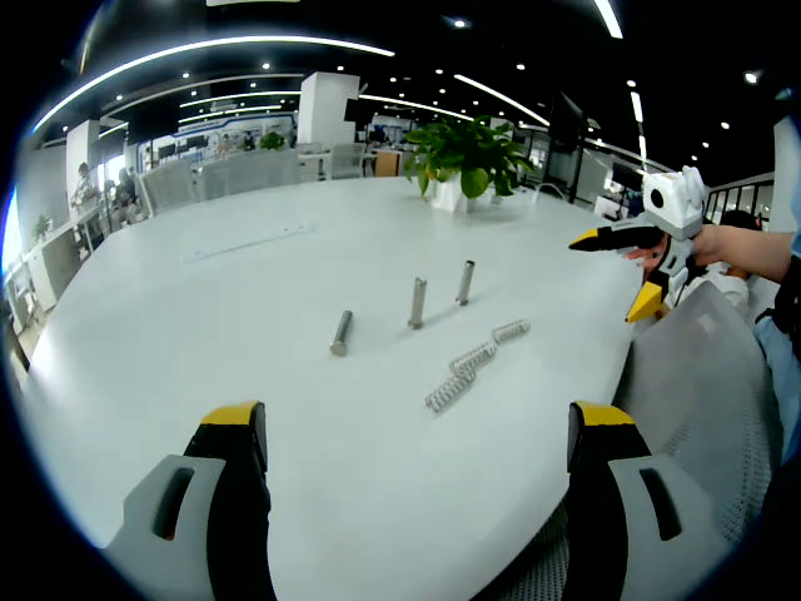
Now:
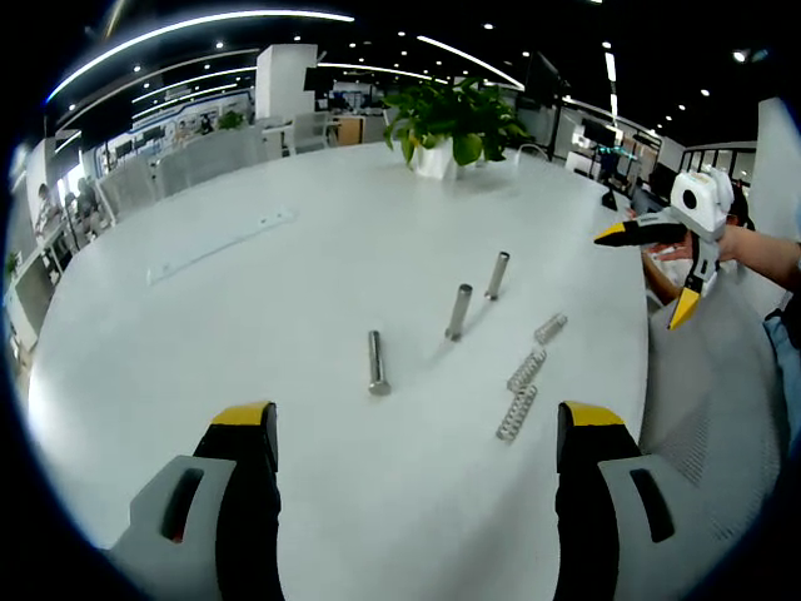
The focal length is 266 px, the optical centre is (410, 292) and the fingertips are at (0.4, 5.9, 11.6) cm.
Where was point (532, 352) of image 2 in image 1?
[483, 345]
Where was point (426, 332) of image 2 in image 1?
[395, 320]
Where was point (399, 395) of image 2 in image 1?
[354, 358]
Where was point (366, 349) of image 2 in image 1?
[339, 324]
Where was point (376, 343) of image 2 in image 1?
[347, 319]
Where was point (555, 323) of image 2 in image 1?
[516, 327]
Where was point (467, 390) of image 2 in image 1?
[412, 364]
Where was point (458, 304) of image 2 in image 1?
[416, 297]
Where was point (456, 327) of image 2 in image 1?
[417, 318]
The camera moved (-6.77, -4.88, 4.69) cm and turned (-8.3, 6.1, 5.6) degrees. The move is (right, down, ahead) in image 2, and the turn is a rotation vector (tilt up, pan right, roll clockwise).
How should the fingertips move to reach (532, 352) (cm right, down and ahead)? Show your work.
Same point in image 1: (483, 345)
Lens distortion: too large to triangulate
Depth by eye ≈ 23.4 cm
Right of the camera ≈ 11.8 cm
Down from the camera ≈ 5.8 cm
Offset = (right, down, depth) - fingertips = (11.8, 5.8, 23.4) - (0.4, 5.9, 11.6) = (11.4, -0.1, 11.8) cm
Between the fingers? no
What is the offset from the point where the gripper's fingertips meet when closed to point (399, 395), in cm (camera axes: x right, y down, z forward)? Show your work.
Same point in image 1: (354, 358)
Lens distortion: small
Corrected for the turn = (354, 358) rotated by (8.3, -6.1, -5.6) degrees = (330, 326)
Disparity in x = 330 - 399 = -69 px
Pixels from centre = 330 - 410 = -80 px
Depth = (focal length * move right - pixels from centre * move ahead) / disparity = (266 * (-6.77) - (-80) * 4.69) / (-69) = (-1800.82 - (-375.2)) / (-69) = -1425.62 / (-69) = 20.7 cm
Right of the camera ≈ -0.9 cm
Down from the camera ≈ 8.4 cm
Offset = (right, down, depth) - fingertips = (-0.9, 8.4, 20.7) - (0.4, 5.9, 11.6) = (-1.3, 2.5, 9.1) cm
Between the fingers? no
